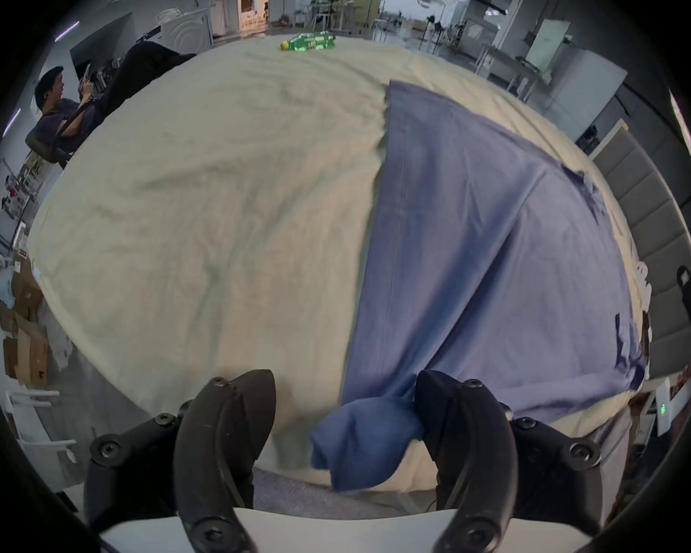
depth diff the spot at <513, 321> - the spot at <197, 265>	0.049 m
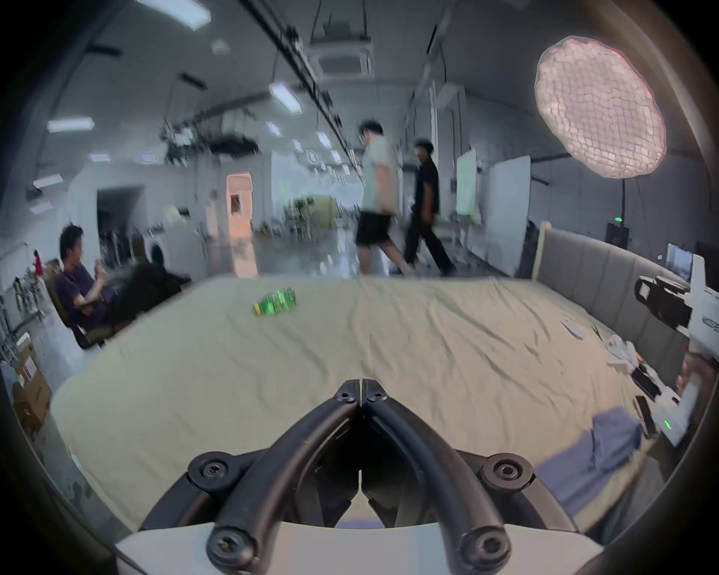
depth diff the spot at <181, 302> - the spot at <270, 367>	0.308 m
